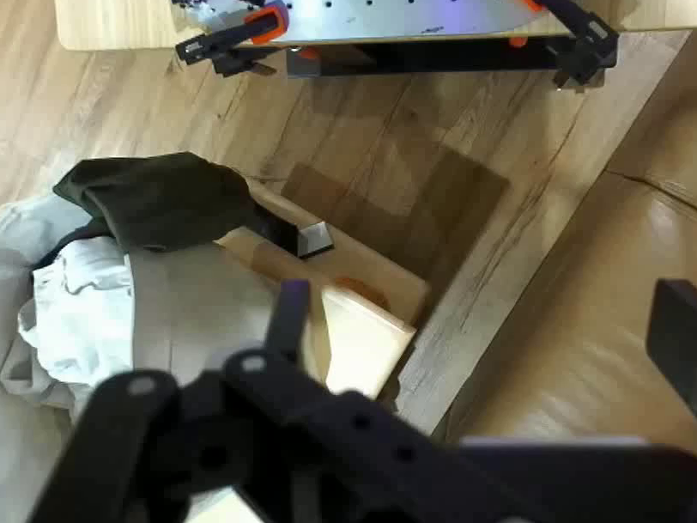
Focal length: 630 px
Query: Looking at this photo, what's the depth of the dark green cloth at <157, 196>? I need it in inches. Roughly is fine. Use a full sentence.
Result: Looking through the camera, the dark green cloth at <157, 196> is about 30 inches away.
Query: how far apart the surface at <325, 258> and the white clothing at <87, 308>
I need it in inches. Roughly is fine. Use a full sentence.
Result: The actual distance between the surface at <325, 258> and the white clothing at <87, 308> is close to 25 inches.
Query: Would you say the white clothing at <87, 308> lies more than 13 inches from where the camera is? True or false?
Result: true
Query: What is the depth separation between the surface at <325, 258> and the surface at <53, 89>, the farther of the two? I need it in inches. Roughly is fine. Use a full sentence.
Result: How much farther the surface at <53, 89> is than the surface at <325, 258> from the camera: 9 inches.
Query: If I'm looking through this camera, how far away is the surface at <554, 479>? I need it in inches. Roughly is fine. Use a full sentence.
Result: From where the picture was taken, the surface at <554, 479> is about 4 inches away.
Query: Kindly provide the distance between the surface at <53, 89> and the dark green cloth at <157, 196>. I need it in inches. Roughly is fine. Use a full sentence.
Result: As the crow flies, the surface at <53, 89> to the dark green cloth at <157, 196> is 39 inches.
